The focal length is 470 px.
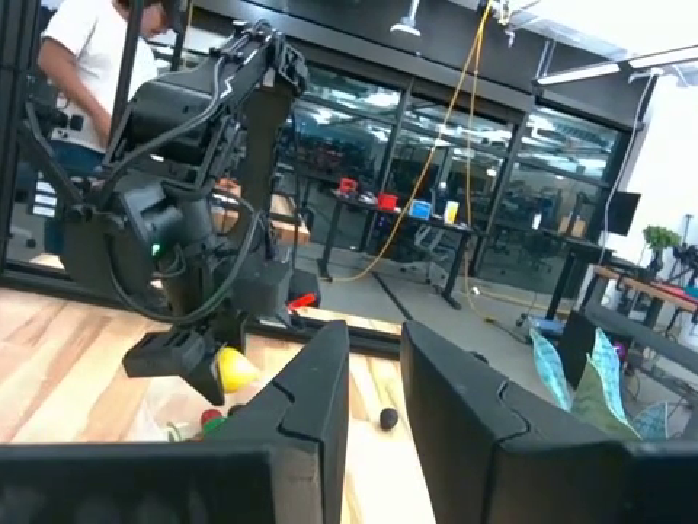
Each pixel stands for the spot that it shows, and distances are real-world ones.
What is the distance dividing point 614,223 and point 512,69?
1873 millimetres

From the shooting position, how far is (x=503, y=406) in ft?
0.223

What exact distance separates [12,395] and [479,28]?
474.5 cm

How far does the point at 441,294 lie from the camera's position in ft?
15.605

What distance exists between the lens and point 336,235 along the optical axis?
4.661 metres

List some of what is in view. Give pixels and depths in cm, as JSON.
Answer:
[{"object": "person", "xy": [96, 58], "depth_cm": 176.3}]

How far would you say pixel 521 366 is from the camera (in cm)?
332.7

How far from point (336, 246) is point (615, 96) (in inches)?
122.40

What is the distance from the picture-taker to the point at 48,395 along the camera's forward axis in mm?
464

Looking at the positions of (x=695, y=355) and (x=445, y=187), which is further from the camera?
(x=445, y=187)

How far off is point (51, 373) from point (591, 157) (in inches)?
204.00

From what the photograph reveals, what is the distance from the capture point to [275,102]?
22.09 inches

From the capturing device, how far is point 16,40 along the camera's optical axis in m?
0.597

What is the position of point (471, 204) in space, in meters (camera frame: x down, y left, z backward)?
(-0.578, -1.235, -4.786)

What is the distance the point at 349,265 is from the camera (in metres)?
4.690

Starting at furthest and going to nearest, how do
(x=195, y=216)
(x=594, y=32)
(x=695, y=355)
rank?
1. (x=594, y=32)
2. (x=695, y=355)
3. (x=195, y=216)

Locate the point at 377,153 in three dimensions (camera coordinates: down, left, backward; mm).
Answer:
(-1056, -276, -4626)

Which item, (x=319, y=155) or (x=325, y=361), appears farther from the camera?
(x=319, y=155)
